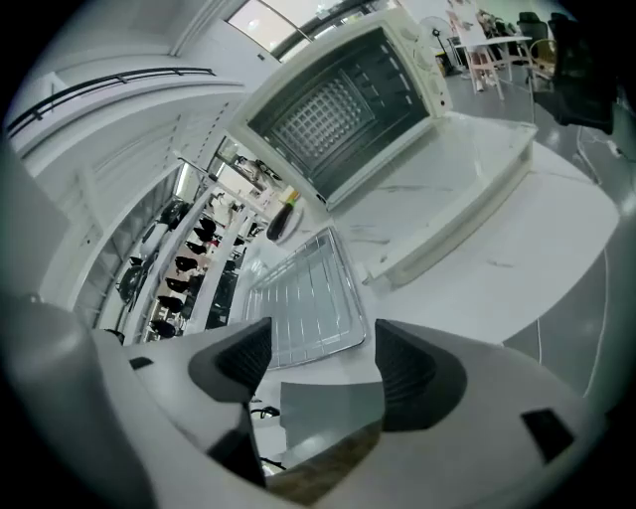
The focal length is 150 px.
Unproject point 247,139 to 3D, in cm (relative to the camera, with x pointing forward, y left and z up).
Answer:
(20.9, 12.4, 18.6)

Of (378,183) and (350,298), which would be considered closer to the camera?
(350,298)

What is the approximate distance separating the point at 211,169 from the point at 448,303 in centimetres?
634.5

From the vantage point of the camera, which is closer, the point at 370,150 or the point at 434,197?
the point at 434,197

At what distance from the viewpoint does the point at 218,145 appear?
3620 millimetres

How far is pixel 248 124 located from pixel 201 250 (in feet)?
6.277

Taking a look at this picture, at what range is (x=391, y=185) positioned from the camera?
266mm

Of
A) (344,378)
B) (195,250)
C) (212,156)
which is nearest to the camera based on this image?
(344,378)

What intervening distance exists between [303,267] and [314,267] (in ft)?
0.115

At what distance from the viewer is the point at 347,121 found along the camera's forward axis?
0.411 meters

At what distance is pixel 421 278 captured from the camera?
159mm

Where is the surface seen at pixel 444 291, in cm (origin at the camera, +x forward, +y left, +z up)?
(13.4, -13.6, -4.7)

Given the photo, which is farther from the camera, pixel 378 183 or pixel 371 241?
pixel 378 183

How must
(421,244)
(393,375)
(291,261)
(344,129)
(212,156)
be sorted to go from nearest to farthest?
(393,375) → (421,244) → (291,261) → (344,129) → (212,156)

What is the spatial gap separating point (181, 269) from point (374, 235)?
6.505 ft

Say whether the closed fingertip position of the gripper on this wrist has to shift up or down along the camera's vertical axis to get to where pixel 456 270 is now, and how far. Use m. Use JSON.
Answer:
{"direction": "up", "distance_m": 0.028}

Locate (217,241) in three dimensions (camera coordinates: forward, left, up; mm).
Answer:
(1753, 1366, 99)

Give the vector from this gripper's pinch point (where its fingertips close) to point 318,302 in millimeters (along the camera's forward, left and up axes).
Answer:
(142, -3, -40)

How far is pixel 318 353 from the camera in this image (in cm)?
19.6

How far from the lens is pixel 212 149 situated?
144.08 inches

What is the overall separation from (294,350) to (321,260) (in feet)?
0.562

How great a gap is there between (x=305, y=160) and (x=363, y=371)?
0.564 m

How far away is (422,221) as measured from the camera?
0.625 ft

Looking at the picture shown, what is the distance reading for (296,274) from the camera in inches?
12.93

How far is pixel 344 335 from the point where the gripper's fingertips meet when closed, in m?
0.112

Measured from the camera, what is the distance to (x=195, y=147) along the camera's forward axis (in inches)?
116.81

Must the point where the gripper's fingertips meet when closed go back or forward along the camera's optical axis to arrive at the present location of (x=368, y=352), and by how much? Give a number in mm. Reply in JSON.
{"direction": "forward", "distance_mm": 50}
